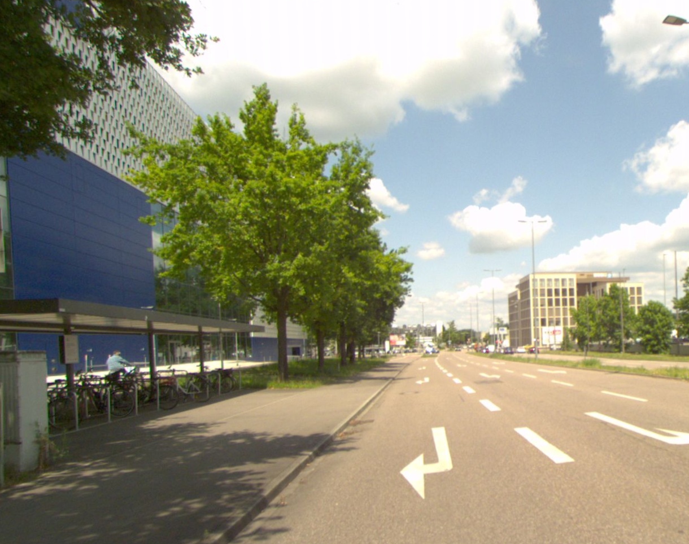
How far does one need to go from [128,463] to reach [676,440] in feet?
28.0

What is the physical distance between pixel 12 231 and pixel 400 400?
28.4 metres

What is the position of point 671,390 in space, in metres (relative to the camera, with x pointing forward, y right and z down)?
(12.88, 9.53, 3.32)

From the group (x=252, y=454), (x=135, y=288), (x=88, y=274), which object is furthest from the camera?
(x=135, y=288)

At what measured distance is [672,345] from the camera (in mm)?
53866

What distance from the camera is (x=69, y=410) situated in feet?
41.4

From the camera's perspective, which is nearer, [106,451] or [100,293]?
[106,451]

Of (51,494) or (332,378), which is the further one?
(332,378)

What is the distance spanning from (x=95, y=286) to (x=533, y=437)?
41094mm

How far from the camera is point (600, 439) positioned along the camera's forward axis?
292 inches

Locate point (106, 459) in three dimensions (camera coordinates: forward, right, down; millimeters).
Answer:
(9426, -3614, 3082)

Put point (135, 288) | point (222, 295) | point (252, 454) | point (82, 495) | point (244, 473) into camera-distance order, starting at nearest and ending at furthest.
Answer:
point (82, 495) < point (244, 473) < point (252, 454) < point (222, 295) < point (135, 288)

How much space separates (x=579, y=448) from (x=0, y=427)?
761 cm

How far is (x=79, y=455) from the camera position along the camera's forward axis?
1006 centimetres

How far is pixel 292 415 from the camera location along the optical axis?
14326 millimetres

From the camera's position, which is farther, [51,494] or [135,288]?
[135,288]

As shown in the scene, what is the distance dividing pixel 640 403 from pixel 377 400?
389 inches

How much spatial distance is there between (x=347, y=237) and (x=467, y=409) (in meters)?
16.8

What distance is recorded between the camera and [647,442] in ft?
21.9

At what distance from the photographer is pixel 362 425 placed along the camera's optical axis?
484 inches

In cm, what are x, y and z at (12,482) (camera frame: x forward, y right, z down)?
(785, -405, 278)

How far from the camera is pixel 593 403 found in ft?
38.3

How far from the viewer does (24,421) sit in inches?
321
